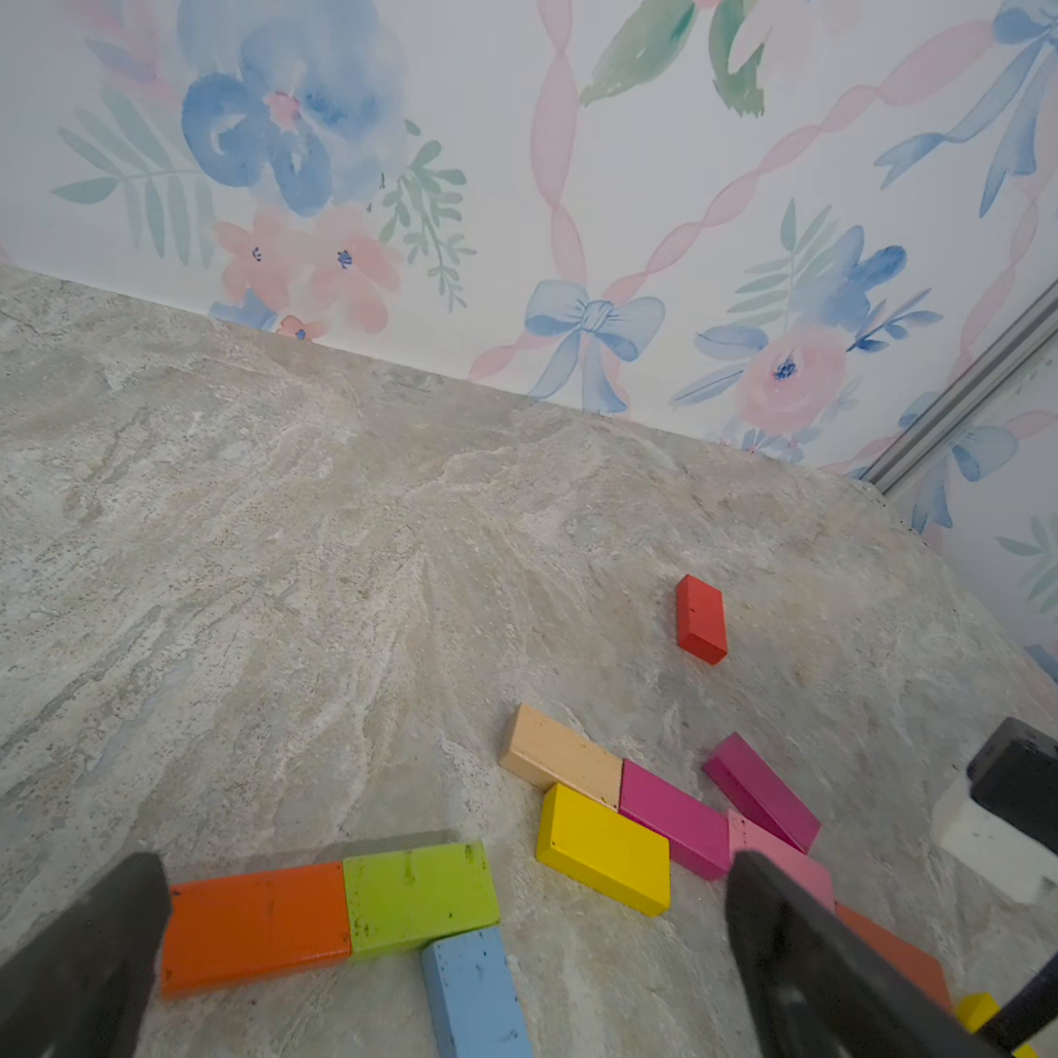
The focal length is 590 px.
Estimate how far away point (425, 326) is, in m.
0.52
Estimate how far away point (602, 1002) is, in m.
0.23
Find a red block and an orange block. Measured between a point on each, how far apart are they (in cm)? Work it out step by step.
Red block: pixel (701, 619), depth ≈ 39.9 cm
Orange block: pixel (256, 923), depth ≈ 19.8 cm
Gap in the image plane ≈ 24.4 cm
Depth gap = 39.9 - 19.8 = 20.1 cm
Distance = √(gap in the image plane² + depth gap²) = √(24.4² + 20.1²) = 31.6 cm
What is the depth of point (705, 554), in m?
0.49
